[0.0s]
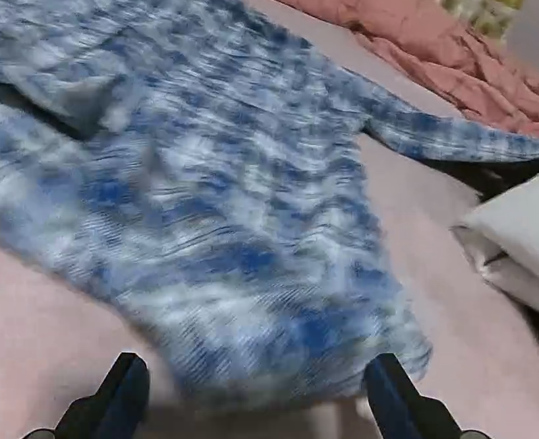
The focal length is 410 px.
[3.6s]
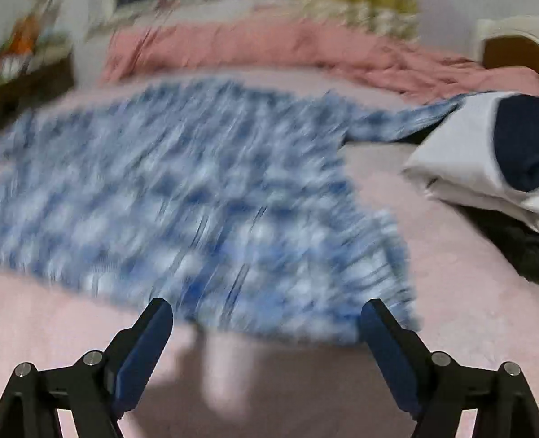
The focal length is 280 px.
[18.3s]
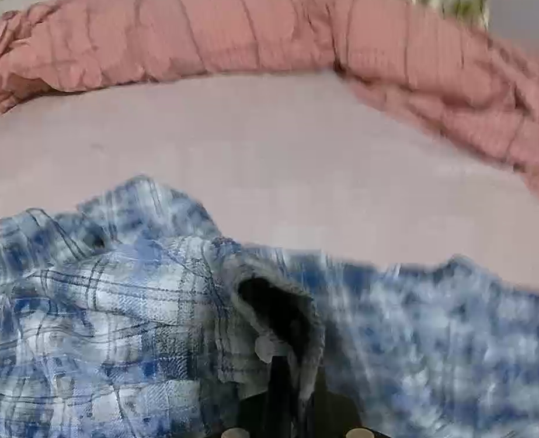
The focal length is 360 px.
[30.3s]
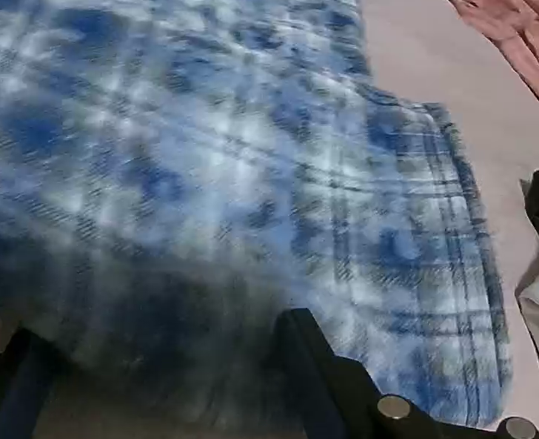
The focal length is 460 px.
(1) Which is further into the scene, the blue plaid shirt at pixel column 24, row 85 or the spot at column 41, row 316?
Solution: The blue plaid shirt at pixel column 24, row 85
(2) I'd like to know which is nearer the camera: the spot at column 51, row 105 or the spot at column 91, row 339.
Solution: The spot at column 91, row 339
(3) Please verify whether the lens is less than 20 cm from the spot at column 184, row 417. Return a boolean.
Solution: True
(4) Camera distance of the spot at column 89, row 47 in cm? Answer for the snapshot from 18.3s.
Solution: 59.9 cm
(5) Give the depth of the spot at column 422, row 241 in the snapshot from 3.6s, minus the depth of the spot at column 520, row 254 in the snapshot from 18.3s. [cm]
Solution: -12.2 cm
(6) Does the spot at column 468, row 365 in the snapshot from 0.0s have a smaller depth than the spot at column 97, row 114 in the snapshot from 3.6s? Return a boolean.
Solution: True
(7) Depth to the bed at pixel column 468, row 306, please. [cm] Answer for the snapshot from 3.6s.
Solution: 15.4 cm
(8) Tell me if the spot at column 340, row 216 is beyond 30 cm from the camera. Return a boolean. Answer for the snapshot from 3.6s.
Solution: False
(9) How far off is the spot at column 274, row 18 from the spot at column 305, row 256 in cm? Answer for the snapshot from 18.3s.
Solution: 56.4 cm
